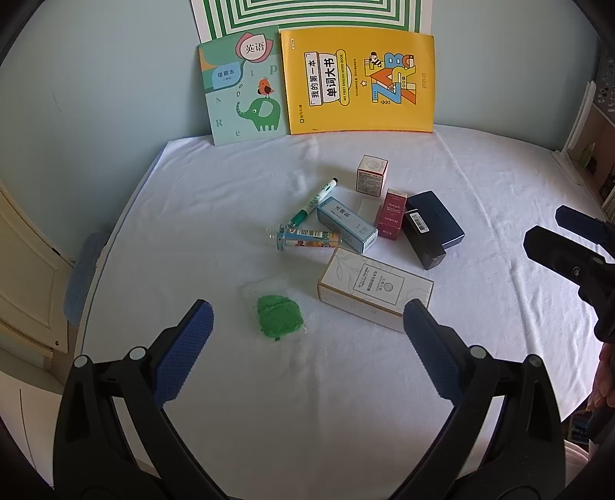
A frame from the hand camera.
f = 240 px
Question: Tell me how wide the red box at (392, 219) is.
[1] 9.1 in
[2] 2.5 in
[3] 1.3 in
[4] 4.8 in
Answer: [3] 1.3 in

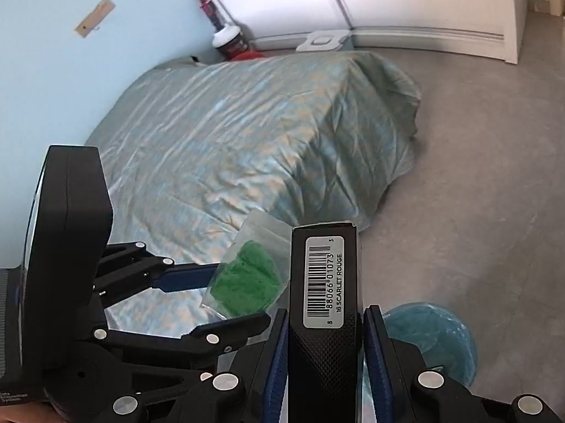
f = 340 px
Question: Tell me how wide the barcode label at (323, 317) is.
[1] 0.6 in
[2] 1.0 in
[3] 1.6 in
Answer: [1] 0.6 in

